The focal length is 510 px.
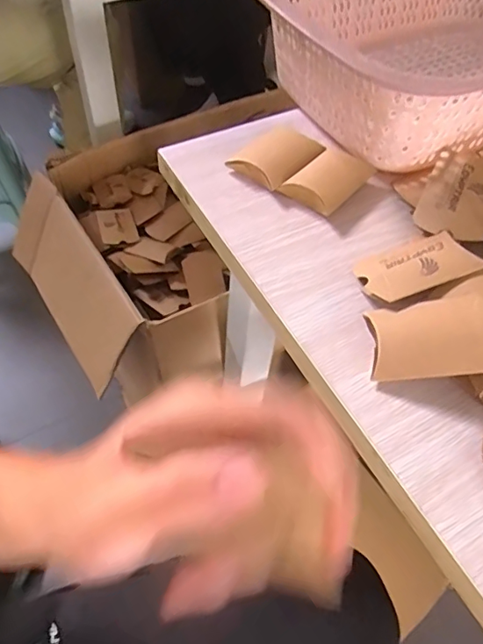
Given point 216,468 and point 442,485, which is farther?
point 442,485

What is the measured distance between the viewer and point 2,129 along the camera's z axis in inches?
56.21

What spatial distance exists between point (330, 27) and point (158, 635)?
0.600 meters

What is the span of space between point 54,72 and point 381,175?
1017mm

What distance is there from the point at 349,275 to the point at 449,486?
0.167 meters

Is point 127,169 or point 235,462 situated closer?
point 235,462

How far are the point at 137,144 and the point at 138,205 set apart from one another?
0.116m

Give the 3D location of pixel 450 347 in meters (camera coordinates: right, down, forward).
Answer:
(0.136, 0.017, 0.332)

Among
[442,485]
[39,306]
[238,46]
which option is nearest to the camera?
[442,485]

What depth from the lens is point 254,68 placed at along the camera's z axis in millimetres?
1666

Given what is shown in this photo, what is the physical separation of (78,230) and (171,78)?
3.155 feet

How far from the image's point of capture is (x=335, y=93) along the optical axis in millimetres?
432

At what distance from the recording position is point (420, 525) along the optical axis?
29.9cm

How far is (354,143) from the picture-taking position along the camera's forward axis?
1.461 feet

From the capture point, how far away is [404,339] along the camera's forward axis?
1.127ft

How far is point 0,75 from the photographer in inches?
43.83

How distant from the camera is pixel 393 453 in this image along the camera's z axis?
12.50 inches

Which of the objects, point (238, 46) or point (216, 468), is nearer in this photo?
point (216, 468)

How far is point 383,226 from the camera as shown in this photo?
0.428 meters

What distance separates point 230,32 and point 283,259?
1.421m

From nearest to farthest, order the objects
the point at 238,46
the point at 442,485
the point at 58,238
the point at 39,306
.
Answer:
the point at 442,485, the point at 58,238, the point at 39,306, the point at 238,46

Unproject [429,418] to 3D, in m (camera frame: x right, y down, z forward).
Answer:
(0.123, 0.063, 0.332)

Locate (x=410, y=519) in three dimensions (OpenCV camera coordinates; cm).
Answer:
(10.1, 11.8, 30.3)
